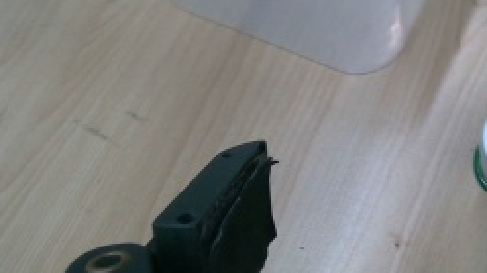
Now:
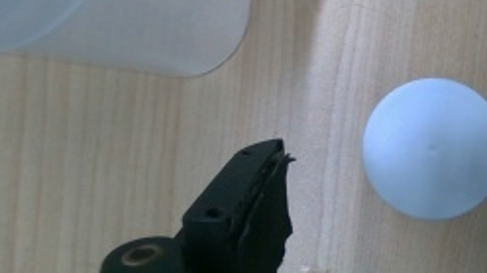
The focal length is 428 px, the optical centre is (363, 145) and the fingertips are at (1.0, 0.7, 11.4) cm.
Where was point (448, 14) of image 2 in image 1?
out of view
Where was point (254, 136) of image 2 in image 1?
[383, 126]
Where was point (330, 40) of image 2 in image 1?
[460, 73]
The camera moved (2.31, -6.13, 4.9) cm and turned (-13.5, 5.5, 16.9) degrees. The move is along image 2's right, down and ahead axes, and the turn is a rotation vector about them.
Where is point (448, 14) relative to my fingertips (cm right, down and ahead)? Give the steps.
In image 1: out of view, so can't triangulate
Estimated depth ~ 17.0 cm
Right of the camera = (x - centre x) * depth / focal length = (448 - 363) * 17.0 / 428 = 3.4 cm
Down from the camera = (y - centre y) * depth / focal length = (14 - 145) * 17.0 / 428 = -5.2 cm
From the fingertips = (right, down, depth) - fingertips = (3.4, -5.2, 17.0) - (1.0, 0.7, 11.4) = (2.4, -5.9, 5.6) cm
If I closed now, would that point be between the fingertips? no
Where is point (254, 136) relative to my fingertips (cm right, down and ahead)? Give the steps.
In image 1: (383, 126)
Lens distortion: small
Corrected for the turn = (383, 126) rotated by (13.5, -5.5, -16.9) degrees = (320, 24)
Shift in y = 24 - 136 = -112 px
Pixels from centre = 24 - 145 = -121 px
Depth = (focal length * move down - pixels from centre * move ahead) / shift = (428 * (-6.13) - (-121) * 4.9) / (-112) = (-2623.64 - (-592.9)) / (-112) = -2030.74 / (-112) = 18.1 cm
Right of the camera = (x - centre x) * depth / focal length = (254 - 363) * 18.1 / 428 = -4.6 cm
Down from the camera = (y - centre y) * depth / focal length = (136 - 145) * 18.1 / 428 = -0.4 cm
From the fingertips = (right, down, depth) - fingertips = (-4.6, -0.4, 18.1) - (1.0, 0.7, 11.4) = (-5.6, -1.1, 6.7) cm
If I closed now, would that point be between the fingertips? no
